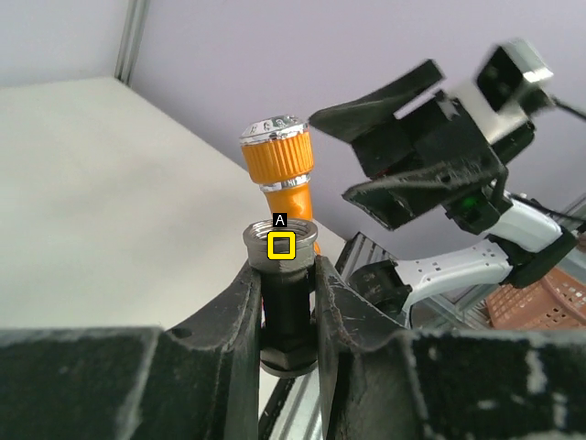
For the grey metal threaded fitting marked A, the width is 22mm.
